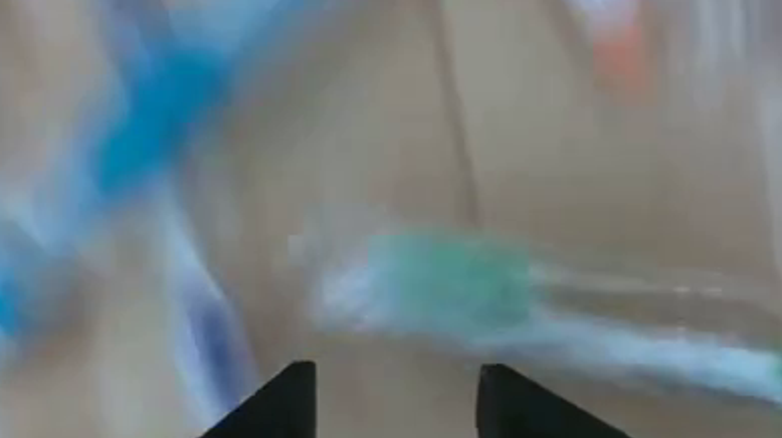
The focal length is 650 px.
Based on this wrist cam shot, is the toothbrush at pixel (449,288) left of where the TCP is now?

No

How far should the end effector advance along its axis to be level with the toothbrush at pixel (449,288)? [millimetres] Roughly is fine.

15 mm

